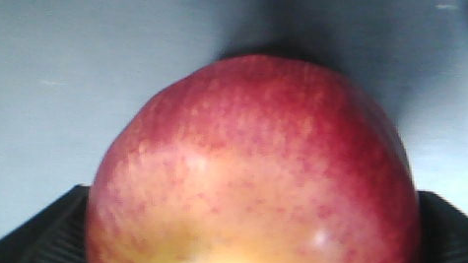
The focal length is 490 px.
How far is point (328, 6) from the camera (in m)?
0.14
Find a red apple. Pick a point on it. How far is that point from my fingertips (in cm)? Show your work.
Where the fingertips would meet: pixel (262, 224), depth ~ 12.0 cm
Red apple: pixel (253, 221), depth ~ 8.9 cm
Ahead = object depth - fingertip depth = 8.9 - 12.0 = -3.1 cm
Right of the fingertips ~ -0.2 cm
Down from the fingertips ~ -0.8 cm
Distance = sqrt(ahead**2 + right**2 + down**2) = sqrt((-3.1)**2 + (-0.2)**2 + (-0.8)**2) = 3.2 cm
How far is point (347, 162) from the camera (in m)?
0.09
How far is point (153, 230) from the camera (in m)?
0.09
